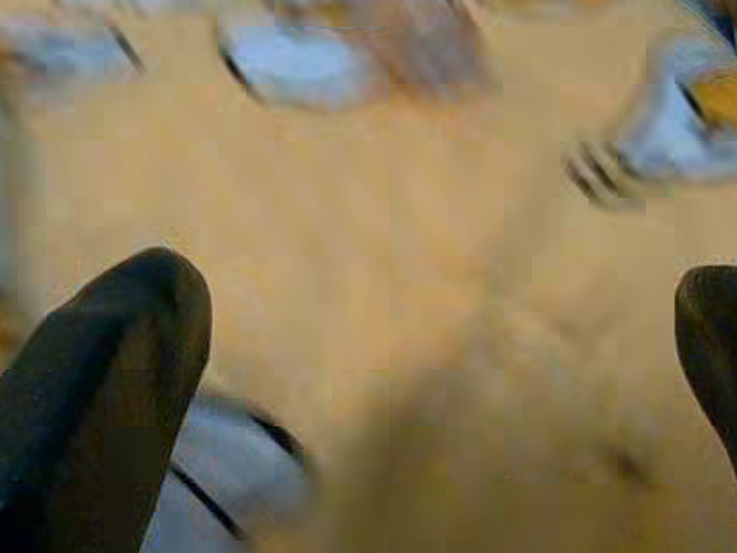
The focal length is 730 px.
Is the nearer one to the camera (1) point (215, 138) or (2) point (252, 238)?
(2) point (252, 238)

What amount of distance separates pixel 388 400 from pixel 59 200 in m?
0.18

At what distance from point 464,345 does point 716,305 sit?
19.4cm

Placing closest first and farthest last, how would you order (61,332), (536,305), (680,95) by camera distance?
(61,332) < (536,305) < (680,95)

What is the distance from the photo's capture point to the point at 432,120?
1.320 ft

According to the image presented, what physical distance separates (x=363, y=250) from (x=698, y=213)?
0.17 meters

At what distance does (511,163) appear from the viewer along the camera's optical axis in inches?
14.85

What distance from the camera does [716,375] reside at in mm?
95

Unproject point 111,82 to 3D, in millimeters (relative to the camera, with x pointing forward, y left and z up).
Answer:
(420, 150, 113)

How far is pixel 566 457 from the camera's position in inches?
9.88

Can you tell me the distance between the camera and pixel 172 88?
0.42 meters

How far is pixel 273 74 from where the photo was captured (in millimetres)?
439

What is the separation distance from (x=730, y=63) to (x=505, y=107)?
20.7cm

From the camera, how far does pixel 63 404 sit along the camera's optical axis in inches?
2.60

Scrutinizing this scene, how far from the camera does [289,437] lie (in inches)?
10.02

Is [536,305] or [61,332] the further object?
[536,305]

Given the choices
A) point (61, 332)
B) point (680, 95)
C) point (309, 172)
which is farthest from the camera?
point (680, 95)

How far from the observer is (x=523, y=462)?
9.86 inches

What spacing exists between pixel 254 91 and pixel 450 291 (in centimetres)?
19.1

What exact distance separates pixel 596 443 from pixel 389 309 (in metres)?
0.09

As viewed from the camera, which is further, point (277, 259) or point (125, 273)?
point (277, 259)

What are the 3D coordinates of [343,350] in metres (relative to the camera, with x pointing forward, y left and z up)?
(0.279, 0.009, -0.028)

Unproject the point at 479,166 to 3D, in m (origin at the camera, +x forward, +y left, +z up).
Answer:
(0.372, -0.057, 0.057)
